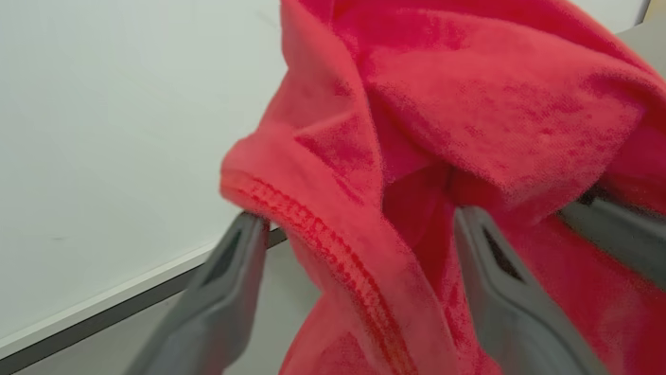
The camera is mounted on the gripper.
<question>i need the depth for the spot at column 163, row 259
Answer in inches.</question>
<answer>about 30.6 inches</answer>
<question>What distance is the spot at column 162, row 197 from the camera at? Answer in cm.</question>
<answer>about 71.7 centimeters</answer>
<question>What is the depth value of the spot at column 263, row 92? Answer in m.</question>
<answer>about 0.735 meters</answer>
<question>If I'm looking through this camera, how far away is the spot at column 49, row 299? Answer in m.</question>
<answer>about 0.684 meters</answer>
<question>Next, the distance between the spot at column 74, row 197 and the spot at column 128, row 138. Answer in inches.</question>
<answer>about 4.2 inches</answer>
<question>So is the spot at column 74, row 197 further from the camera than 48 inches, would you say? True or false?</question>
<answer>false</answer>
